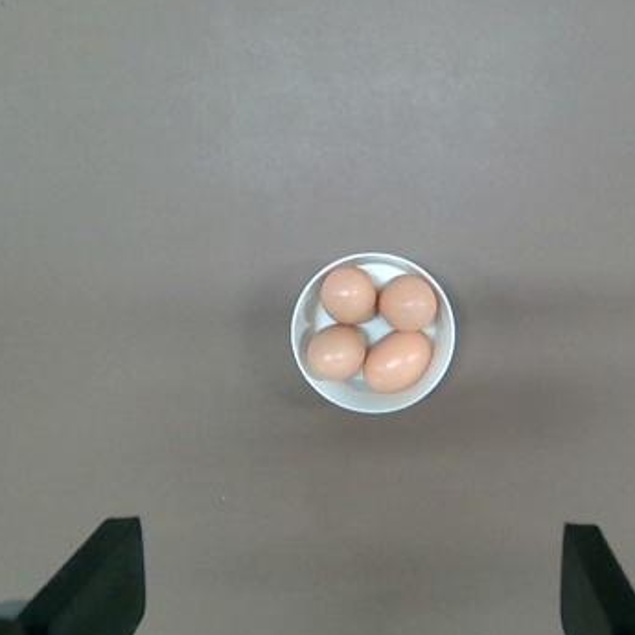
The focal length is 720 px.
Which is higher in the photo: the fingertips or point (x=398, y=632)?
In the photo, the fingertips appear higher than point (x=398, y=632).
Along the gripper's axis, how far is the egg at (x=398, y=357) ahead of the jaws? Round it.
Around 35 cm to go.
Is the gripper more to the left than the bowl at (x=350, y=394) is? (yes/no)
No
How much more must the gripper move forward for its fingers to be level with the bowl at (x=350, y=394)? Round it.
36 cm or so.
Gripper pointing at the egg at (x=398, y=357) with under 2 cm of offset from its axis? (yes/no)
No
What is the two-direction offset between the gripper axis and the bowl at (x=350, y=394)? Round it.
Go 3 cm to the left and 7 cm down.
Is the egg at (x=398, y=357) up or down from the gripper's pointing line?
For pointing at the egg at (x=398, y=357), the required vertical shift in the gripper frame is down.
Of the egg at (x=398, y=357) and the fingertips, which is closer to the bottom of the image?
The fingertips are closer to the bottom edge than the egg at (x=398, y=357).
